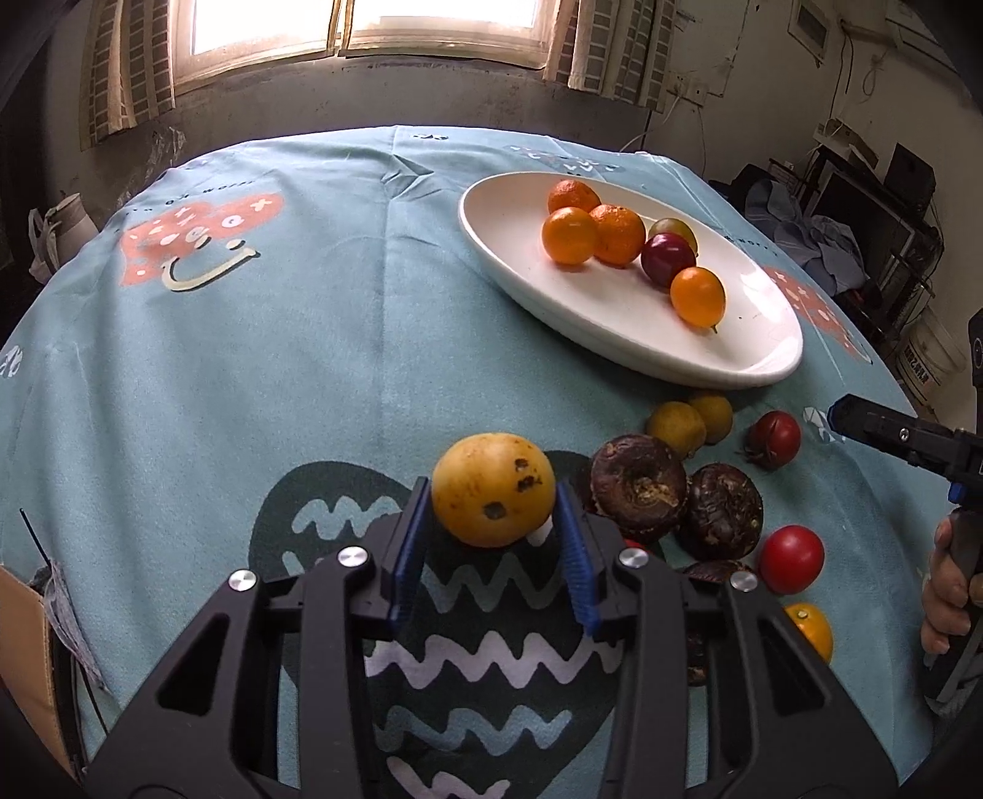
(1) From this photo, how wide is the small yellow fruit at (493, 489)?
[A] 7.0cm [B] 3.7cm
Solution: B
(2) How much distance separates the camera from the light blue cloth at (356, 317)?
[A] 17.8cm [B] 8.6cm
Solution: A
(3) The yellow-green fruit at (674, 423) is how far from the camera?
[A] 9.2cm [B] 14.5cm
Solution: B
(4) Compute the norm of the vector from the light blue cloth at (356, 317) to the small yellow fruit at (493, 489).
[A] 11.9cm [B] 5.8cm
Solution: A
